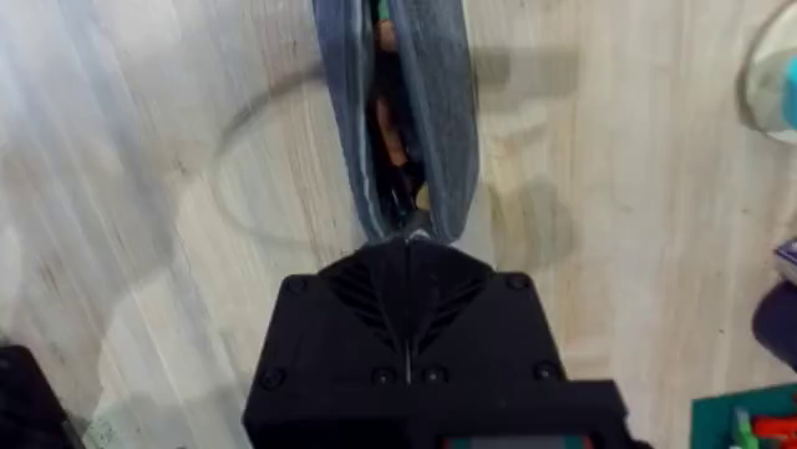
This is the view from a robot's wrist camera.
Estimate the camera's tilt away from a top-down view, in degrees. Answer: About 21 degrees.
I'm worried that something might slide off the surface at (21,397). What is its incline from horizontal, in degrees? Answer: About 19 degrees.
